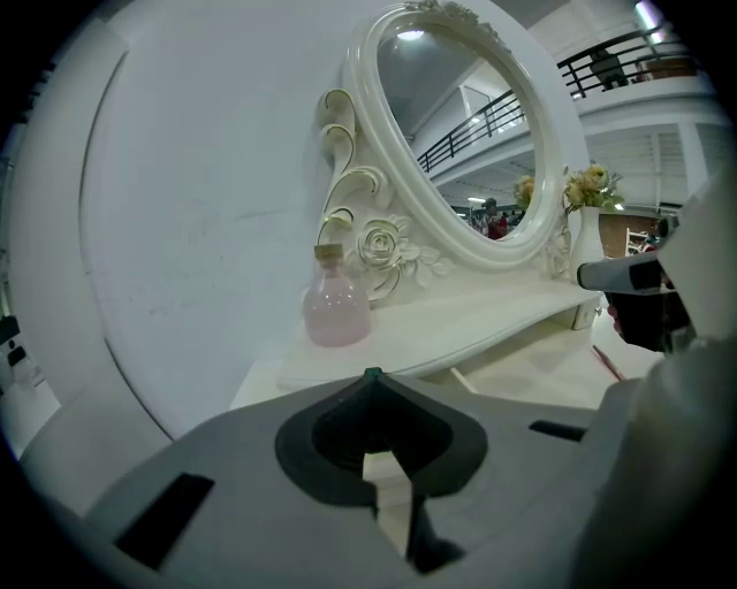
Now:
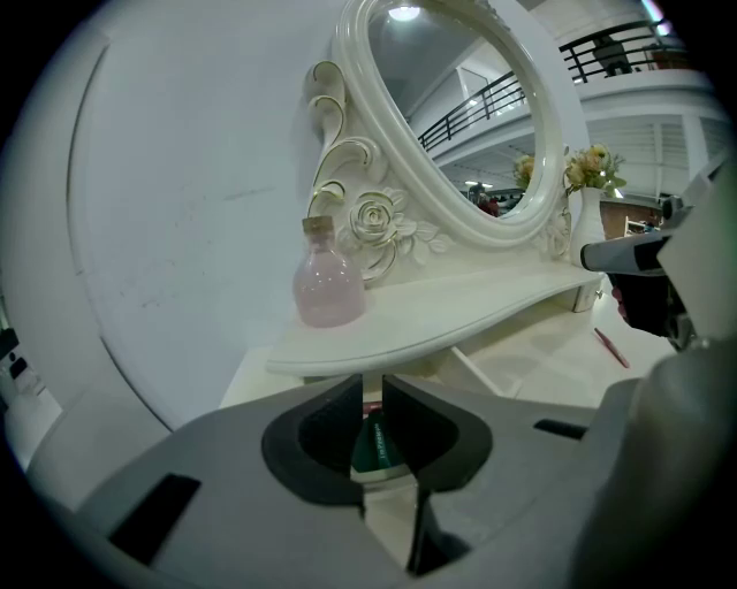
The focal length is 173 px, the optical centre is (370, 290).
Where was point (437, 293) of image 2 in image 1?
[438, 315]
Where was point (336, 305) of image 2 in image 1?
[344, 326]
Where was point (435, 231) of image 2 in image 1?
[438, 255]
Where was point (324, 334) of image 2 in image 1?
[331, 353]
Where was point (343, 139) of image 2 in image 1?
[353, 168]
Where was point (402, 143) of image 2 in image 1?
[407, 172]
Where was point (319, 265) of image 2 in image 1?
[329, 289]
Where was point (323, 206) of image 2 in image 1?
[332, 231]
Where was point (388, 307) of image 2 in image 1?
[392, 329]
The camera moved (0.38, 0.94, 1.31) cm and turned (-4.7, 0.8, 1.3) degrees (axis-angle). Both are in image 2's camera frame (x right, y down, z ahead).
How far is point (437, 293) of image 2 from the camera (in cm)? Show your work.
In image 1: (438, 315)
Lens distortion: small
Corrected for the turn = (438, 315) rotated by (4.7, -0.8, -1.3) degrees = (435, 299)
Shift in y = 299 - 293 = 6 px, too small to triangulate
Depth ≈ 22.0 cm
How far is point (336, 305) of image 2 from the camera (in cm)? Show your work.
In image 1: (344, 326)
Lens distortion: small
Corrected for the turn = (344, 326) rotated by (4.7, -0.8, -1.3) degrees = (343, 312)
Shift in x = 343 - 336 = 7 px, too small to triangulate
Depth ≈ 16.8 cm
